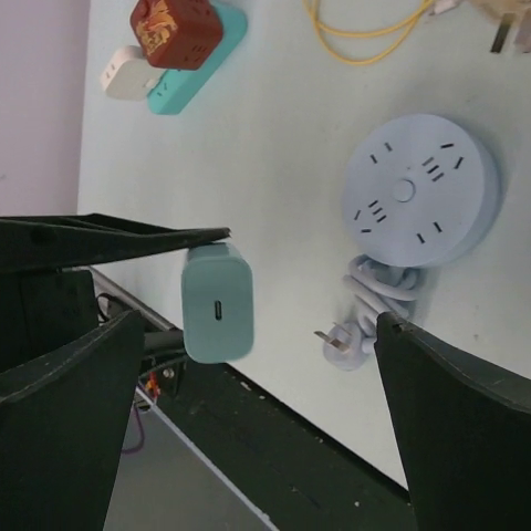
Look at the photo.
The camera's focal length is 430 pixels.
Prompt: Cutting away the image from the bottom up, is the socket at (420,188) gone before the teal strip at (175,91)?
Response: yes

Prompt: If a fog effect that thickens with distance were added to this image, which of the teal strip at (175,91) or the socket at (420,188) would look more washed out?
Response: the teal strip

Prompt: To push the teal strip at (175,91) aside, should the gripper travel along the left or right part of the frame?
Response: left

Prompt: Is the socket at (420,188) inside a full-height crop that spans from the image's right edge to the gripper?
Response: yes

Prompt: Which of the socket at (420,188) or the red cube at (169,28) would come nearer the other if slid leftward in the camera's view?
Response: the socket

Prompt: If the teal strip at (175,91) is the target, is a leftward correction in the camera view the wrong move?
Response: no

